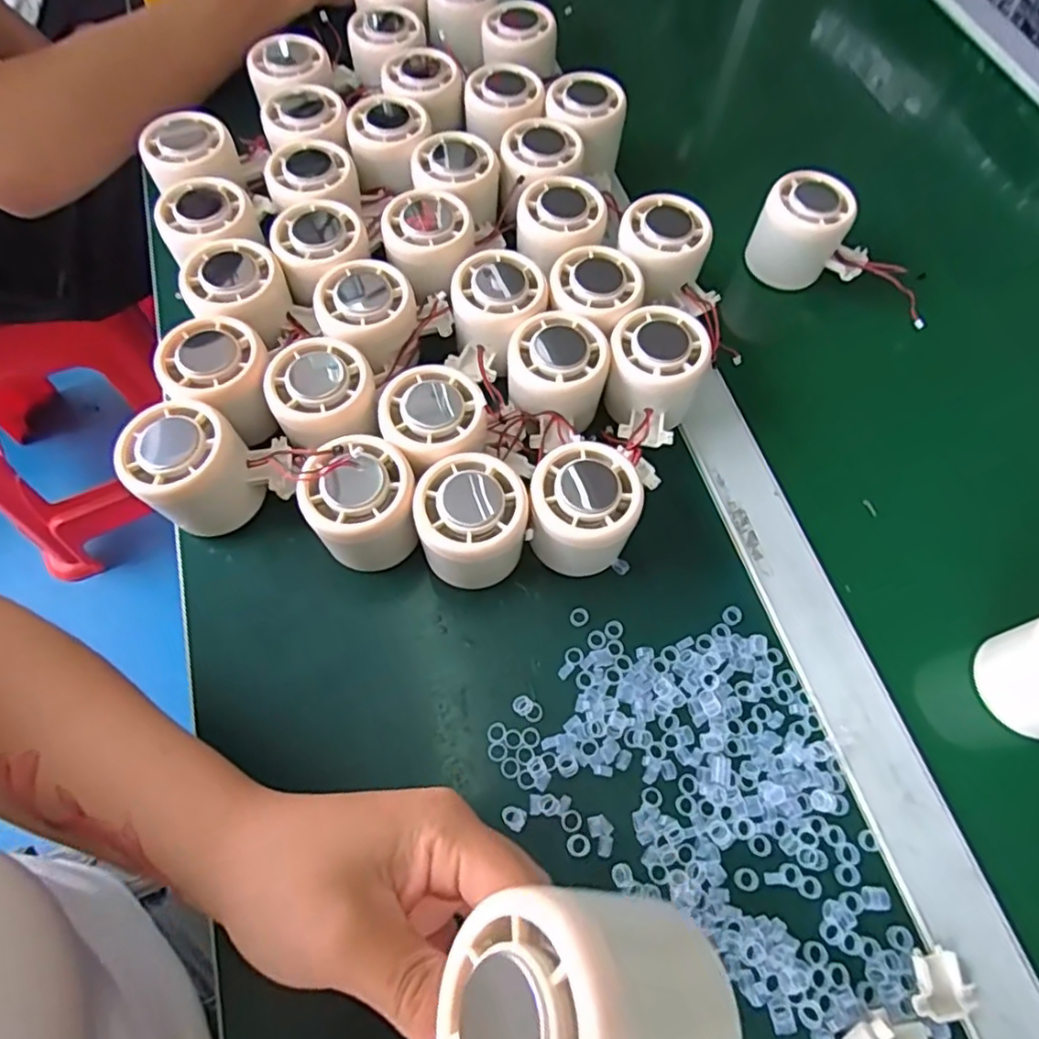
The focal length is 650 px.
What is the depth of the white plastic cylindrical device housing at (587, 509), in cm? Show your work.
Edges: (584, 440), (584, 577)
Physical size: about 7.2 cm
Apparent size = 577 - 440 = 137 px
Distance = focal length * physical size / apparent size = 650 * 7.2 / 137 = 34.2 cm
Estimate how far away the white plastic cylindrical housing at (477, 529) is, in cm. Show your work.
Edges: (470, 452), (470, 590)
Physical size: about 7.1 cm
Apparent size = 590 - 452 = 138 px
Distance = focal length * physical size / apparent size = 650 * 7.1 / 138 = 33.4 cm
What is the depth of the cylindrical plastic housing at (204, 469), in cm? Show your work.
Edges: (133, 418), (251, 520)
Physical size: about 8.2 cm
Apparent size = sqrt((251 - 133)^2 + (520 - 418)^2) = 156 px
Distance = focal length * physical size / apparent size = 650 * 8.2 / 156 = 34.2 cm
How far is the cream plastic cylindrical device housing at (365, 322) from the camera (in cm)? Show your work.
Edges: (322, 276), (407, 340)
Physical size: about 6.1 cm
Apparent size = sqrt((407 - 322)^2 + (340 - 276)^2) = 106 px
Distance = focal length * physical size / apparent size = 650 * 6.1 / 106 = 37.4 cm
